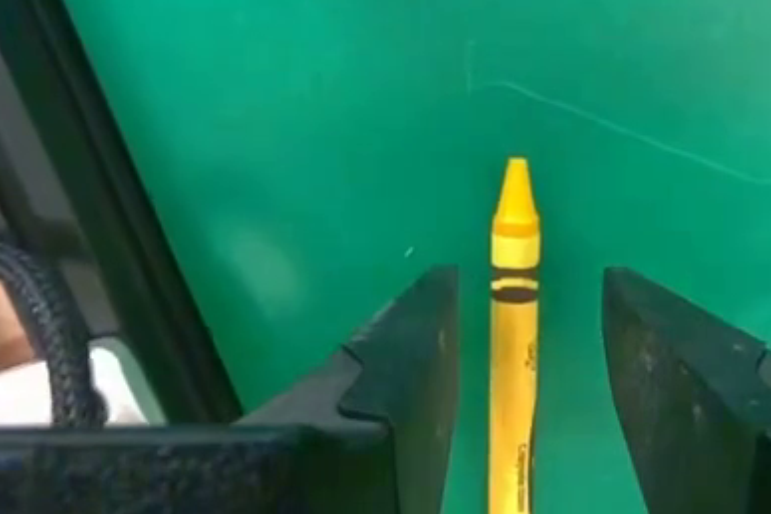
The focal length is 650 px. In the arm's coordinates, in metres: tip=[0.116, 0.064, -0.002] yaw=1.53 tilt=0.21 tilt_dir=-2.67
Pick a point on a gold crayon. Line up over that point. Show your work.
Gold crayon: pixel (513, 317)
Spot straight below the gripper: (533, 288)
Gap right in the image ~ -0.004 m
Gap up in the image ~ -0.005 m
Image right, in the arm's axes = (cos(yaw), sin(yaw)) = (cos(1.53), sin(1.53)) = (0.041, 0.999)
Image up, in the arm's axes = (-sin(yaw), cos(yaw)) = (-0.999, 0.041)
Move = gap right * image right + gap up * image up = -0.004 * (0.041, 0.999) + (-0.005) * (-0.999, 0.041) = (0.005, -0.004) m
Goal = tip + move = (0.116, 0.064) + (0.005, -0.004) = (0.121, 0.060) m
Distance to move = sqrt(0.005**2 + (-0.004)**2) = 0.006 m
Lined up before moving (within 0.02 m)? 0.006 < 0.02, so yes
